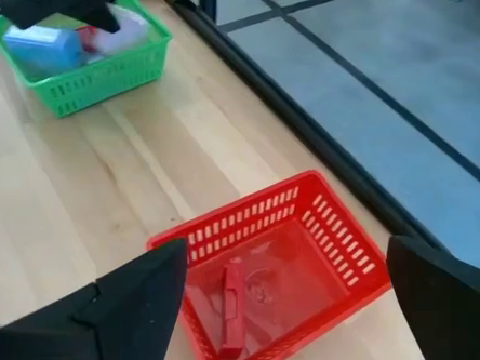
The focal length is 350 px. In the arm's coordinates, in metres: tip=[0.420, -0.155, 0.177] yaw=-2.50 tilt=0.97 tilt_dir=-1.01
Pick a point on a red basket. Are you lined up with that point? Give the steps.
Red basket: at (285, 230)
Spot straight below the gripper: (244, 353)
Offset right in the image ≈ 0.036 m
Offset up in the image ≈ 0.109 m
Image right, in the arm's axes = (cos(yaw), sin(yaw)) = (cos(-2.50), sin(-2.50)) = (-0.801, -0.598)
Image up, in the arm's axes = (-sin(yaw), cos(yaw)) = (0.598, -0.801)
Move = offset right × image right + offset up × image up = 0.036 × (-0.801, -0.598) + 0.109 × (0.598, -0.801) = (0.036, -0.109) m
Goal = tip + move = (0.420, -0.155) + (0.036, -0.109) = (0.456, -0.264) m
Length of the move = √(0.036² + (-0.109)²) = 0.115 m
Lined up (within 0.02 m)? 0.115 ≥ 0.02, so no
